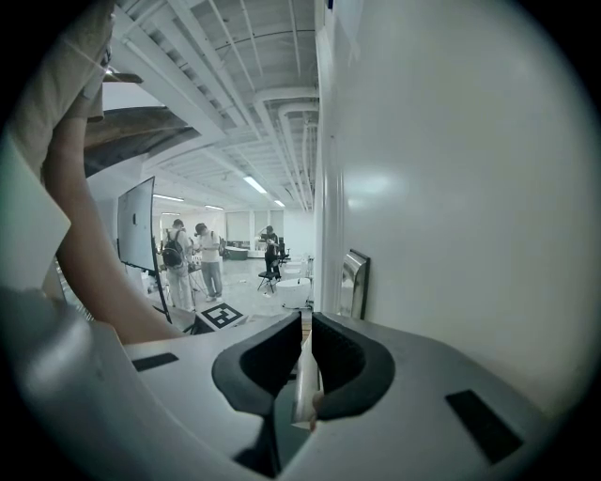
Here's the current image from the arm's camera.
Note to self: check how much farther the spot at (257, 306) is from the camera than the spot at (285, 118). A rough figure will do.
154 cm

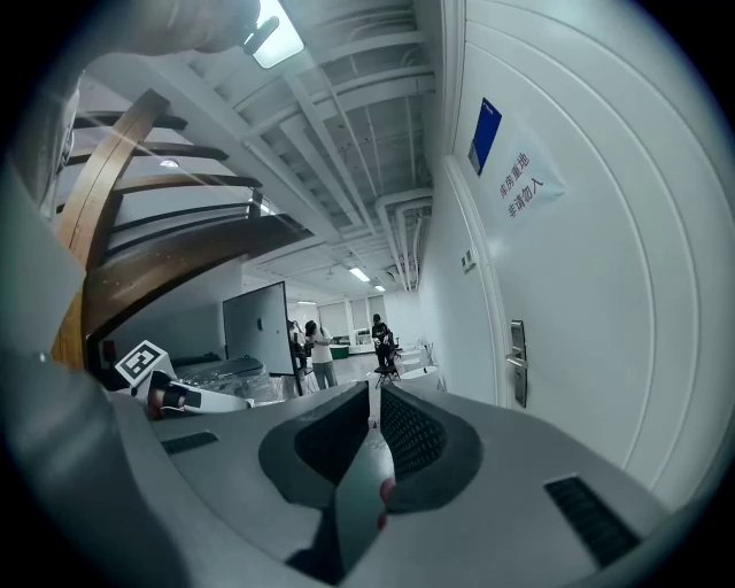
Note to self: check how much farther the spot at (385, 377) is from the camera than the spot at (435, 253). A rough figure will do.
191 cm

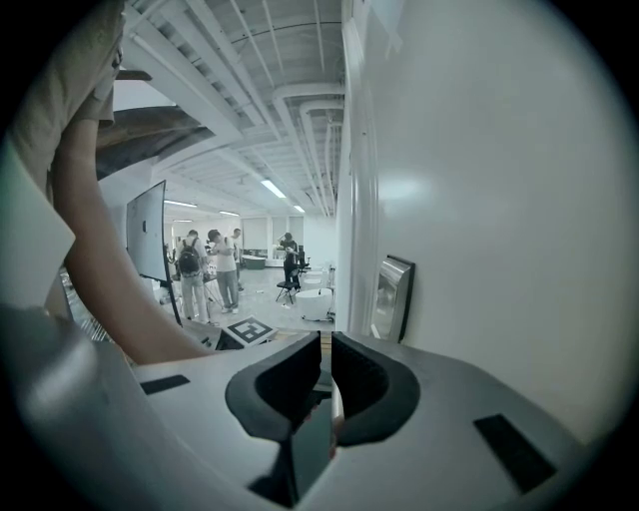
Note to self: check how much farther the spot at (286, 286) is from the camera than the spot at (449, 219). A rough figure will do.
347 cm

